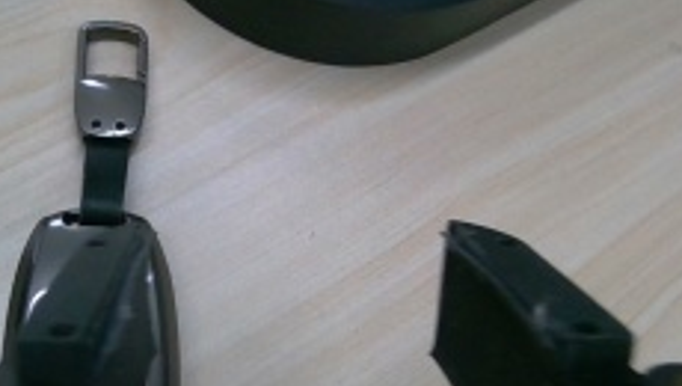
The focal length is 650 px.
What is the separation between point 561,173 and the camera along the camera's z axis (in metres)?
0.233

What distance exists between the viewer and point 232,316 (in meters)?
0.175

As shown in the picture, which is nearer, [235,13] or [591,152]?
[235,13]

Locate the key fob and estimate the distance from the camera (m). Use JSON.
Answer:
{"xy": [96, 381], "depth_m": 0.067}

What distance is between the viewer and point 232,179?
0.191 metres

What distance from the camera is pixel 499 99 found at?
9.32 inches

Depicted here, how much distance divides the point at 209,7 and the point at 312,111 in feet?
0.154

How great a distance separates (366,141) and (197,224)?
0.063 metres

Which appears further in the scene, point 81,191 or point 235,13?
point 235,13

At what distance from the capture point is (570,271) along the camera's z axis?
0.218 meters

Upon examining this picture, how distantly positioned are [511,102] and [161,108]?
122 millimetres

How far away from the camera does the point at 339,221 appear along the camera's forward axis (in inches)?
7.77

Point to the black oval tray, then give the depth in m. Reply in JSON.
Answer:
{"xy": [378, 10], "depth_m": 0.196}

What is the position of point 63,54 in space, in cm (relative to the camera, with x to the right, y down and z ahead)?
(-8.4, -4.2, 18.7)

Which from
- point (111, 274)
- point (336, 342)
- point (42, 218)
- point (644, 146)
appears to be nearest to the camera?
point (111, 274)

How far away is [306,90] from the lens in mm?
211

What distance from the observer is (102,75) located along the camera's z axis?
0.616ft

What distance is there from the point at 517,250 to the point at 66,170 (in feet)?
0.424

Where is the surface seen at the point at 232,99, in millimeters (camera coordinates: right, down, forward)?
(-34, -29, 201)
